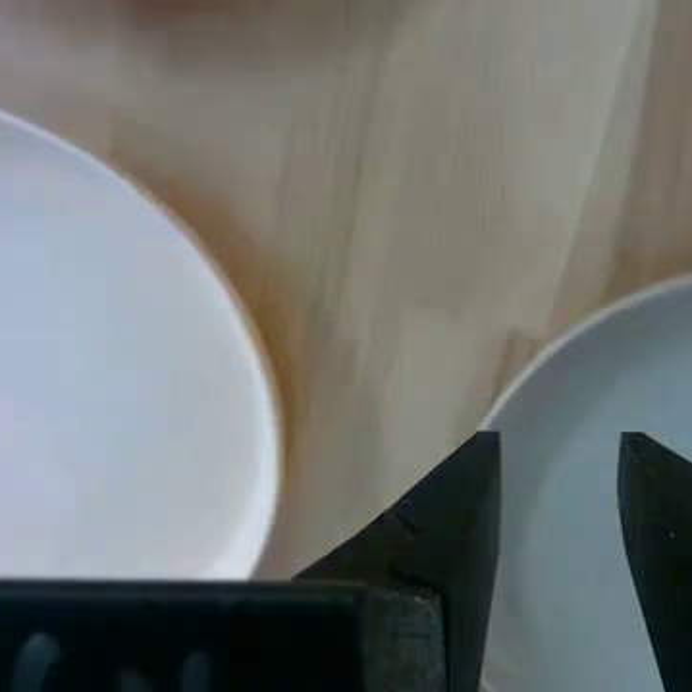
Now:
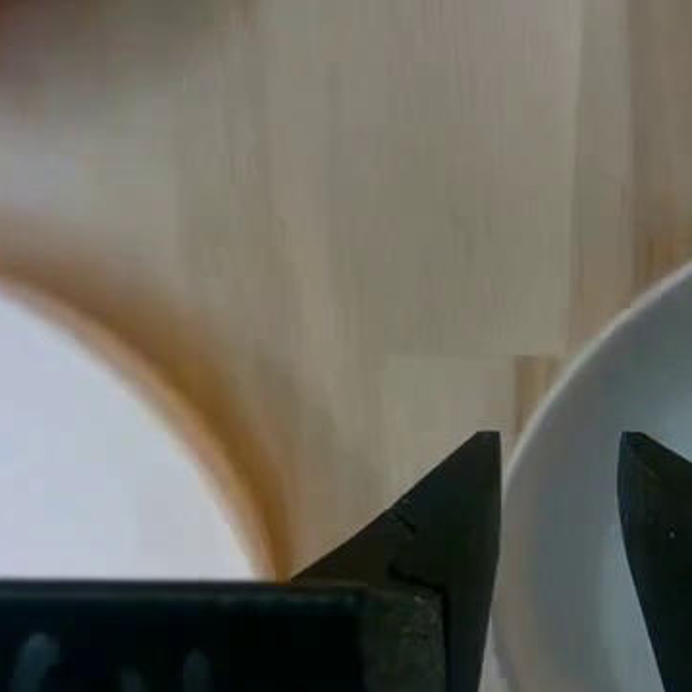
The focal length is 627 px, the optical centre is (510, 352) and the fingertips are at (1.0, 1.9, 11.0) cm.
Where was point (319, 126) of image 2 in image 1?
[412, 132]
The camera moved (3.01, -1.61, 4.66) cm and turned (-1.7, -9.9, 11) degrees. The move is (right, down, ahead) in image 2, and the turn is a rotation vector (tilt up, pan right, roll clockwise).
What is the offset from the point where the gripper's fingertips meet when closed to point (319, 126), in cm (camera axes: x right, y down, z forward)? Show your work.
In image 1: (412, 132)
Lens distortion: small
Corrected for the turn = (412, 132) rotated by (1.7, 9.9, -11) degrees = (479, 127)
Parallax in x = 479 - 319 = 160 px
Pixels from centre = 479 - 510 = -31 px
Depth = (focal length * move right - pixels from centre * move ahead) / parallax = (627 * 3.01 - (-31) * 4.66) / 160 = (1887.27 - (-144.46)) / 160 = 2031.73 / 160 = 12.7 cm
Right of the camera = (x - centre x) * depth / focal length = (319 - 510) * 12.7 / 627 = -3.9 cm
Down from the camera = (y - centre y) * depth / focal length = (126 - 352) * 12.7 / 627 = -4.6 cm
Offset = (right, down, depth) - fingertips = (-3.9, -4.6, 12.7) - (1.0, 1.9, 11.0) = (-4.9, -6.5, 1.7) cm
Between the fingers? no
